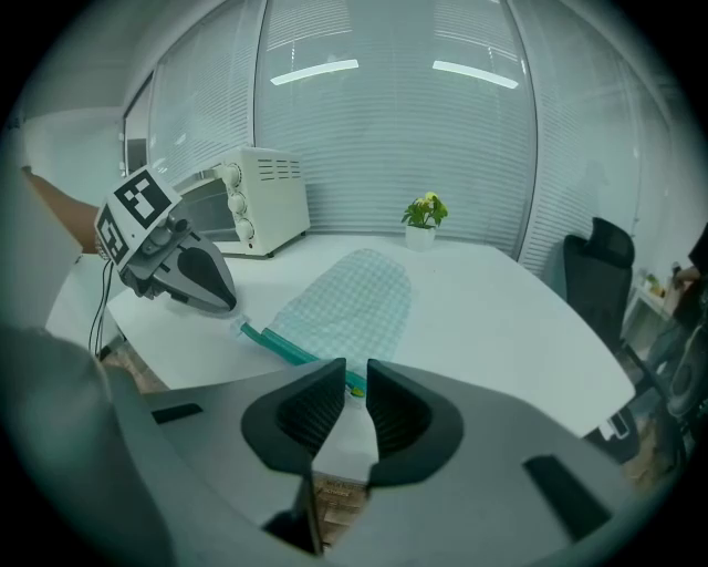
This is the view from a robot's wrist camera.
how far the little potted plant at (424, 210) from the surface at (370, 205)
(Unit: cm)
22.6 cm
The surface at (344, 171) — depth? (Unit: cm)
51.5 cm
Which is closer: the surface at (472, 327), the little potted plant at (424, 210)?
the surface at (472, 327)
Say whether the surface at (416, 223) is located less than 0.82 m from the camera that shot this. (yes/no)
yes
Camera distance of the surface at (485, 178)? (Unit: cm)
43.4 cm
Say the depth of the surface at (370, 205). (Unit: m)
0.559 m
